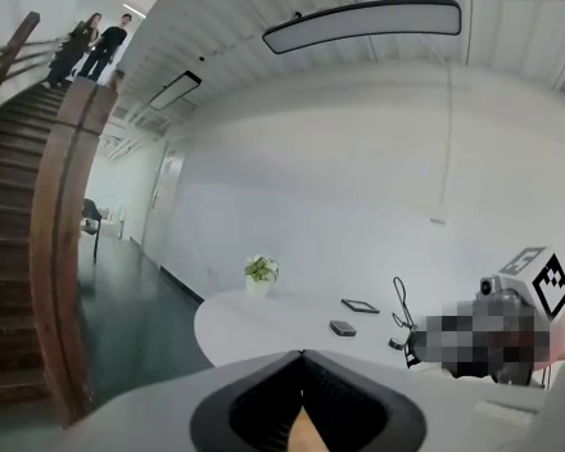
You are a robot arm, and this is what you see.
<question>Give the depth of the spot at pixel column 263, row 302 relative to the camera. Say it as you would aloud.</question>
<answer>two feet</answer>
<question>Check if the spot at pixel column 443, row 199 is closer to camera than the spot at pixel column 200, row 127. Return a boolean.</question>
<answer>true</answer>
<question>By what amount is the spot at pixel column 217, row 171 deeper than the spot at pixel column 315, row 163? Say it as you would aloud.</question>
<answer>two feet</answer>
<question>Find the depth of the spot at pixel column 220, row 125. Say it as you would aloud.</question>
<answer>eight feet</answer>
